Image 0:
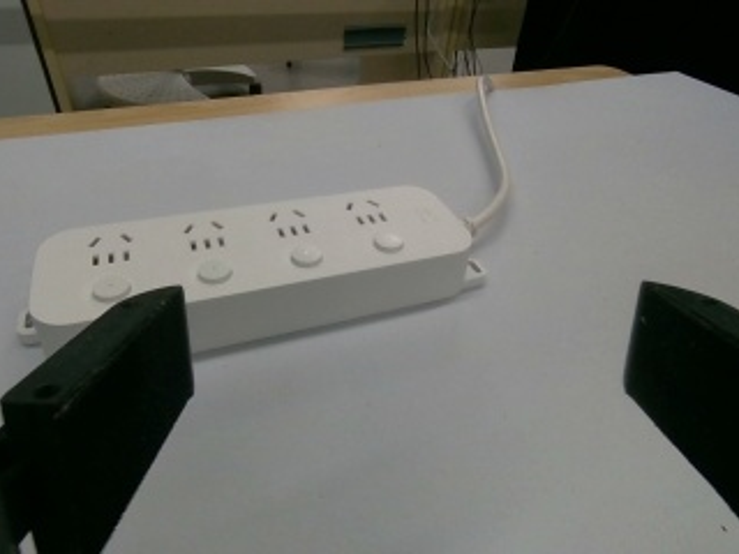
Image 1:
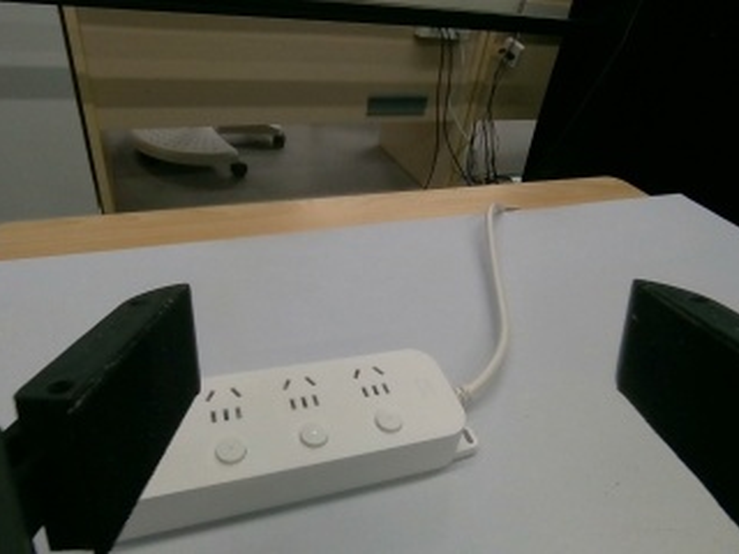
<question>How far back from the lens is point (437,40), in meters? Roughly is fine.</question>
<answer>1.44 meters</answer>
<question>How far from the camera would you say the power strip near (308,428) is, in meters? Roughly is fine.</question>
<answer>0.26 meters</answer>
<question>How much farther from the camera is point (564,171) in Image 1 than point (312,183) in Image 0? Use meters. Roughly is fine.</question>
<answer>1.18 meters</answer>
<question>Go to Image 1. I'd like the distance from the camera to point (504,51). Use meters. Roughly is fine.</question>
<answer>1.54 meters</answer>
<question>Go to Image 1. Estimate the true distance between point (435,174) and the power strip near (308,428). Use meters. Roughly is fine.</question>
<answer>1.56 meters</answer>
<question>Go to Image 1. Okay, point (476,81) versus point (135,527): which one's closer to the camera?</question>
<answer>point (135,527)</answer>
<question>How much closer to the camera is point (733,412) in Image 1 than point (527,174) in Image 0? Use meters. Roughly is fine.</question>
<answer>0.31 meters</answer>
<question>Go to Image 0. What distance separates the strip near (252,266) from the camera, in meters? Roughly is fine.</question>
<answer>0.22 meters</answer>
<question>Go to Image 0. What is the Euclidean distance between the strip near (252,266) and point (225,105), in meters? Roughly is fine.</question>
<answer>0.32 meters</answer>
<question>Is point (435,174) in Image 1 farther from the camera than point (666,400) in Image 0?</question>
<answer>yes</answer>
